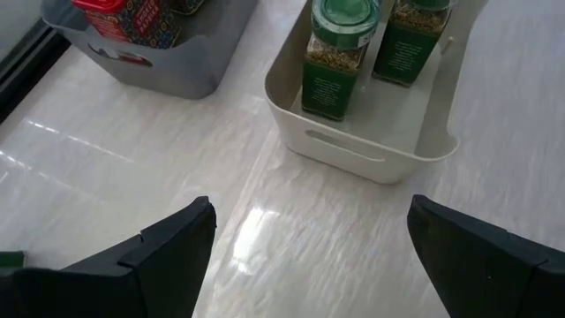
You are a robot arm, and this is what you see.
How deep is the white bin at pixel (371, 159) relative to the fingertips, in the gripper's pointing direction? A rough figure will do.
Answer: 10 cm
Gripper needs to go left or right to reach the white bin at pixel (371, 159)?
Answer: Right
